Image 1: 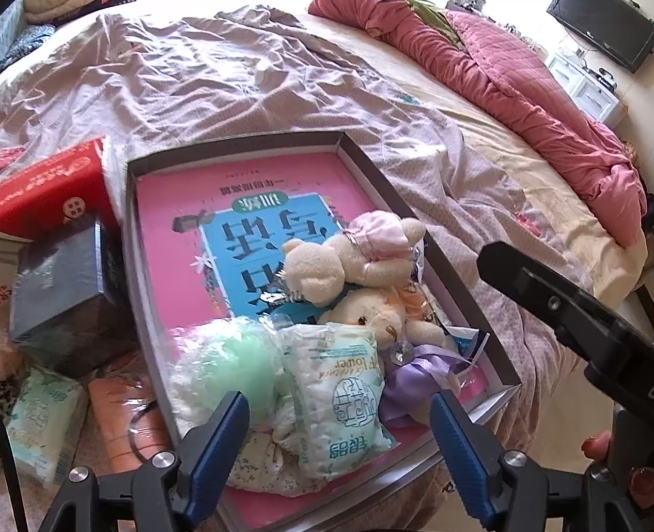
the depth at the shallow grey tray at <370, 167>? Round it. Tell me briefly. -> Close to 30 cm.
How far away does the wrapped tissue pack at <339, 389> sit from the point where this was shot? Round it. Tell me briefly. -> About 14 cm from the camera.
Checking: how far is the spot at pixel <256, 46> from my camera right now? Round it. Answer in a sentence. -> The depth is 51 cm.
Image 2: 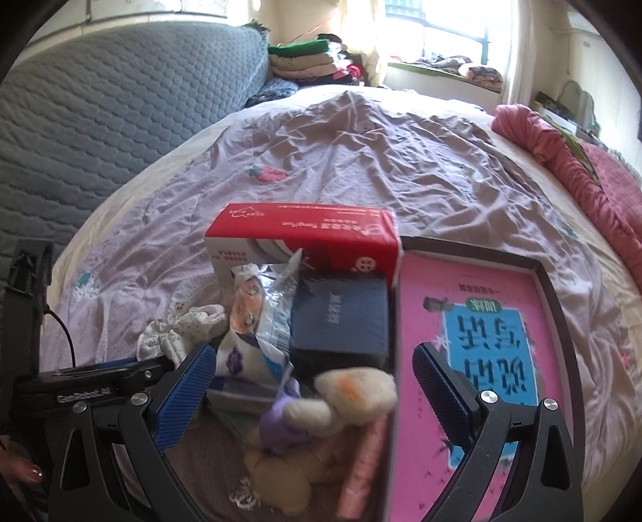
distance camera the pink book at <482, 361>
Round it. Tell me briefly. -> About 19 cm.
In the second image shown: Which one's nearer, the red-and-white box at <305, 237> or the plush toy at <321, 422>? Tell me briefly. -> The plush toy.
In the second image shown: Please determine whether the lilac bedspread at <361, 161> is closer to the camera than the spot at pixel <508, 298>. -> nope
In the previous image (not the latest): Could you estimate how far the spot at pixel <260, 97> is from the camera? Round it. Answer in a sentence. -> It's 38 cm away.
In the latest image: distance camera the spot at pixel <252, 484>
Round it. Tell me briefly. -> Approximately 12 cm.
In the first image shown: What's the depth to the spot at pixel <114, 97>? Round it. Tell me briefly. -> Roughly 34 cm from the viewpoint.
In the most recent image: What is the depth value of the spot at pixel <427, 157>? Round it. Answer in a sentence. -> It's 48 cm away.
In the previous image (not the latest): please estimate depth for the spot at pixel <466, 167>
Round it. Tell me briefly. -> Close to 39 cm.
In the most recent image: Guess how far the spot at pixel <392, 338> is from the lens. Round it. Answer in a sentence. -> I'd estimate 19 cm.
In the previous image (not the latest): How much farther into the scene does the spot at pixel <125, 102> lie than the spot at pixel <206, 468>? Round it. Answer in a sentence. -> I'd say 26 cm.
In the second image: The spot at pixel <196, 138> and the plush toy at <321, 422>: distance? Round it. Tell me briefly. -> Roughly 87 cm.
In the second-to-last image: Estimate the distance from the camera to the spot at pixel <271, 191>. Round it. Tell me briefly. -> Around 28 cm.
